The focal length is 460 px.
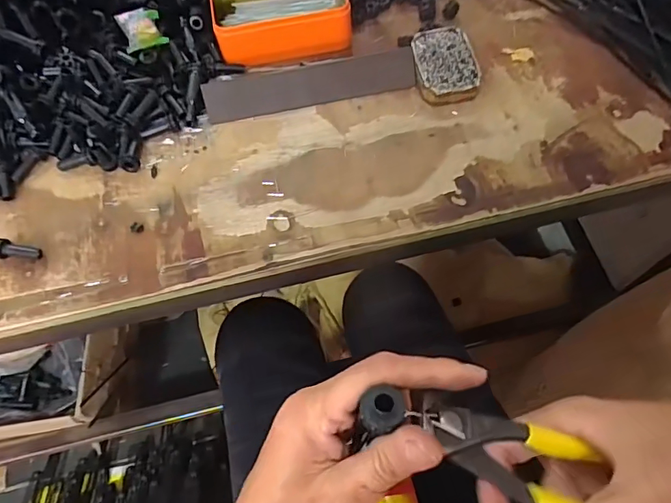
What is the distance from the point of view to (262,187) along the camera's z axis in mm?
448

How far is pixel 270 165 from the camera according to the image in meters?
0.459

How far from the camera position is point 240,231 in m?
0.427

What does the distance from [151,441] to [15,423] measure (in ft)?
0.858

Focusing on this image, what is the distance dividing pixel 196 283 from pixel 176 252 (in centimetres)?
3.8

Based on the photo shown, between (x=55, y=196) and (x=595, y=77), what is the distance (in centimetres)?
54.9

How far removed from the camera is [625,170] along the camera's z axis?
1.382 feet

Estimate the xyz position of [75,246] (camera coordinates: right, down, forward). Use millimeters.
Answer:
(-235, -4, 429)

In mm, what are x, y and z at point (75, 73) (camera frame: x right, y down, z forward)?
(-261, -180, 484)

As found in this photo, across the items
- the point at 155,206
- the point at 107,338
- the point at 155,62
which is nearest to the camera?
the point at 155,206

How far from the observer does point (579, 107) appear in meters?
0.461

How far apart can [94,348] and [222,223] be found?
25.35 inches

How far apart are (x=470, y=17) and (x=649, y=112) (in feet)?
0.710

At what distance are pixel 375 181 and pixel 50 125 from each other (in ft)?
1.066

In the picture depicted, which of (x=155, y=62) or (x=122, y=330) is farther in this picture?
(x=122, y=330)

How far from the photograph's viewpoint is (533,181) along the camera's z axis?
16.81 inches

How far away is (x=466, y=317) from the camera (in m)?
1.055

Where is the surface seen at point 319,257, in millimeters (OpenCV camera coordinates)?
(-14, 5, 416)

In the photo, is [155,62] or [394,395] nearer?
[394,395]

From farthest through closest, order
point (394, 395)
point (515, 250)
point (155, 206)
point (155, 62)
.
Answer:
point (515, 250) → point (155, 62) → point (155, 206) → point (394, 395)

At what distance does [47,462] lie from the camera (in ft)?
3.306

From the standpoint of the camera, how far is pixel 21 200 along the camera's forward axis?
45.4 centimetres

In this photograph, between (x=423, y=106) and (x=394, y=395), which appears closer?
(x=394, y=395)
